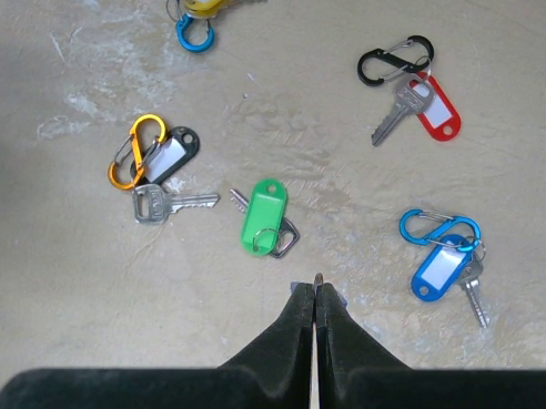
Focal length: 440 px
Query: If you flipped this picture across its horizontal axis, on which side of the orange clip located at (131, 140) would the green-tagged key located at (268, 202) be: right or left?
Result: right
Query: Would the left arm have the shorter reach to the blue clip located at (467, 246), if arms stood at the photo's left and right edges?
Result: no
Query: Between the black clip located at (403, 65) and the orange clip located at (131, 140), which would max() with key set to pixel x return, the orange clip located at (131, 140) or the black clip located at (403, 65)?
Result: the black clip
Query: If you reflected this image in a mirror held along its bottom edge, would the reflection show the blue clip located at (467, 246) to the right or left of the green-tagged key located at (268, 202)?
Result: right
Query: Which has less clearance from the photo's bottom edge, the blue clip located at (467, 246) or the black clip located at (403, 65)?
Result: the blue clip
